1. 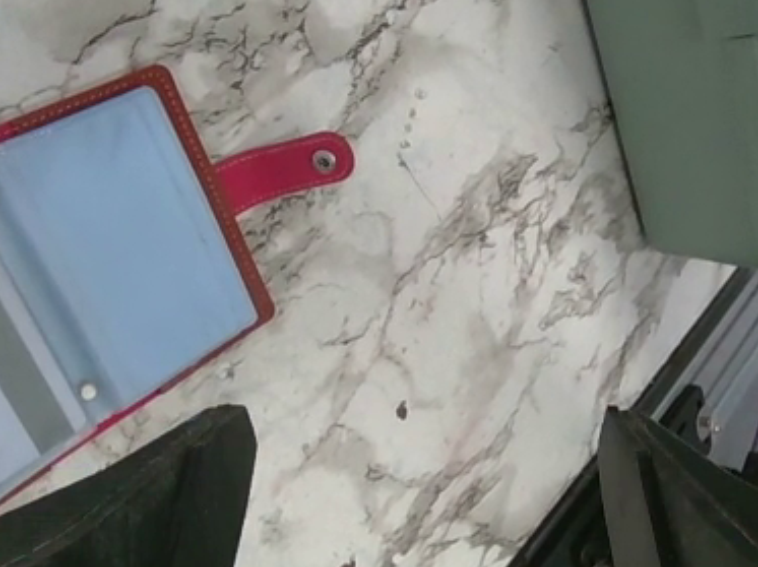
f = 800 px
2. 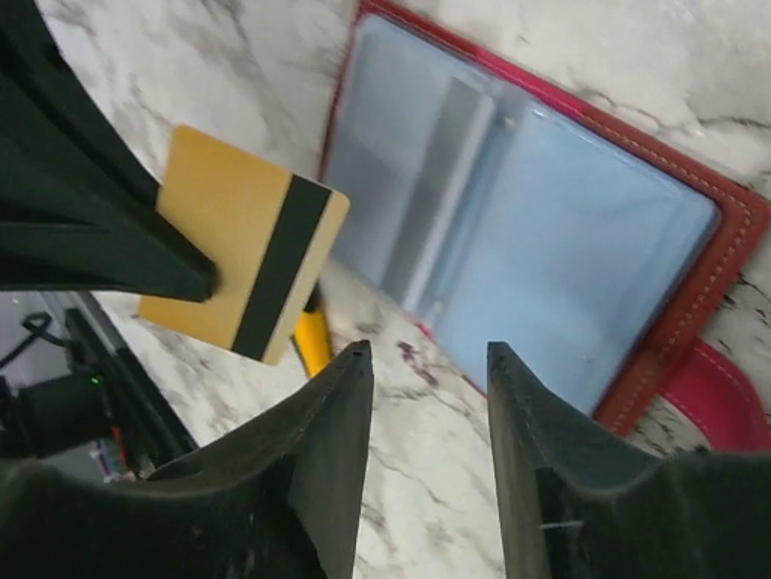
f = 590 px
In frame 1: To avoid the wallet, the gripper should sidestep right.
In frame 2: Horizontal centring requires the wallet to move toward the left.
